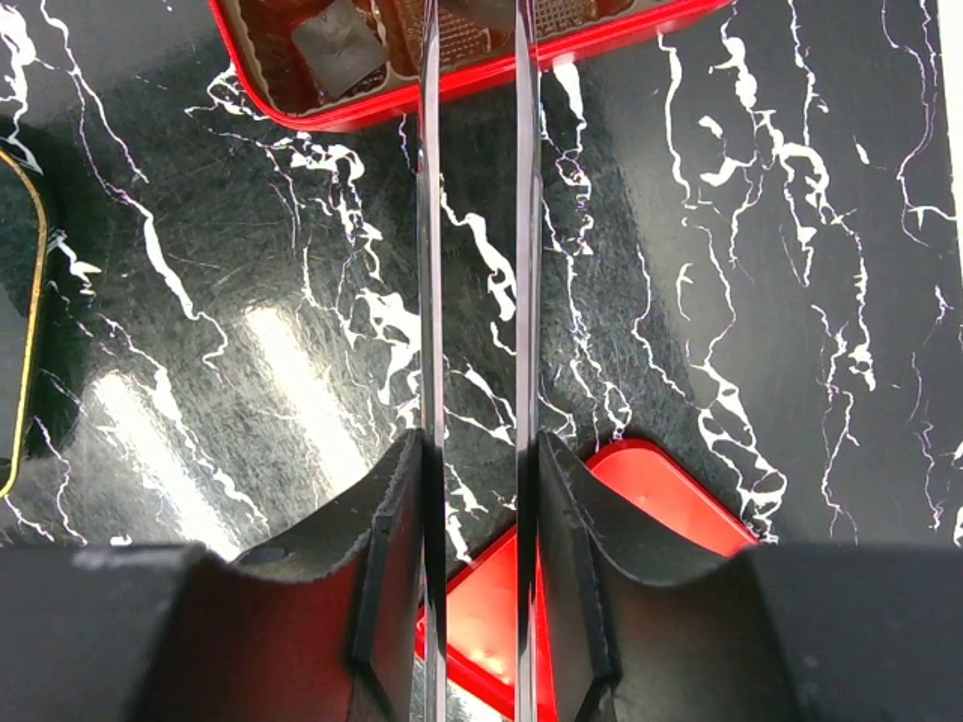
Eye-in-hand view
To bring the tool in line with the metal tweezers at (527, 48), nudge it right.
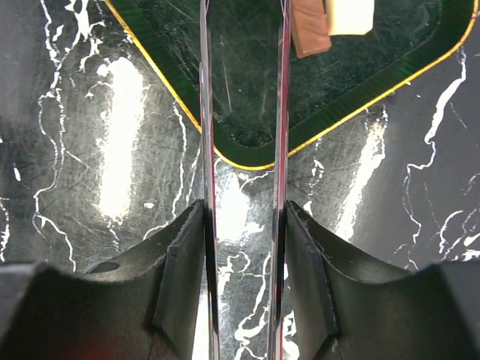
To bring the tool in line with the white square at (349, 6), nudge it right.
